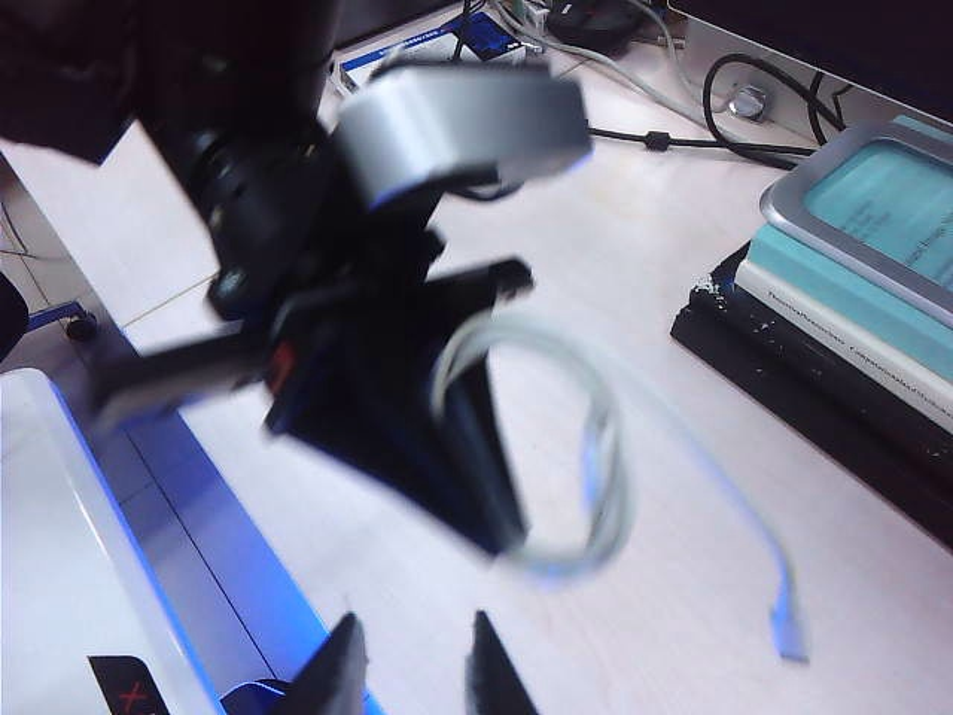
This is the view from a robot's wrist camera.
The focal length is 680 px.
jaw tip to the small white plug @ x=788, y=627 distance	14.7 in
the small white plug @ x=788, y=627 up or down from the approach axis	down
